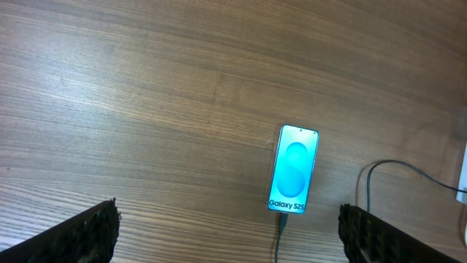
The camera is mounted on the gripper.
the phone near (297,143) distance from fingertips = 33cm.
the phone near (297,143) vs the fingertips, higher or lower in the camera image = Higher.
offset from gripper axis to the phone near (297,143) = Right: 11cm, then down: 12cm.
